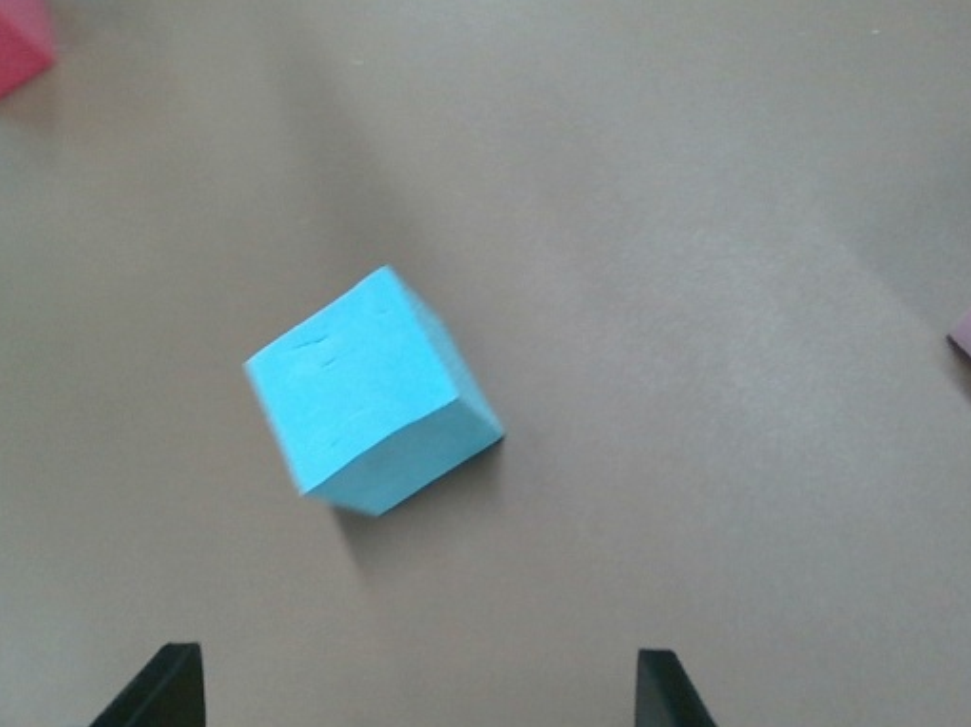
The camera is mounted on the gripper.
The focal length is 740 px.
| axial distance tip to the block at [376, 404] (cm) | 9.4 |
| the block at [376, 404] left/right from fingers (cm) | left by 2.2 |
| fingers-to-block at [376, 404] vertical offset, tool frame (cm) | up by 4.7 |
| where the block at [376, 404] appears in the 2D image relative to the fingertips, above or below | above |
